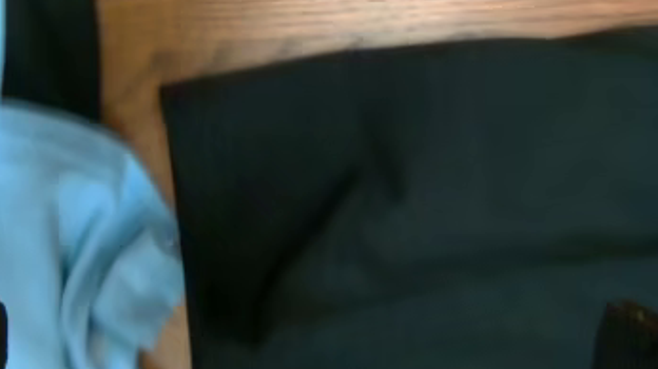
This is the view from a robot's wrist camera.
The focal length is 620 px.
Would shifting the black garment @ (444, 193) to the right be the way to align it with the stationary gripper?
A) Yes B) No
B) No
Will the fingertips go beyond the black garment @ (444, 193) if the gripper is pushed forward 0.1 meters?
A) No B) Yes
A) No
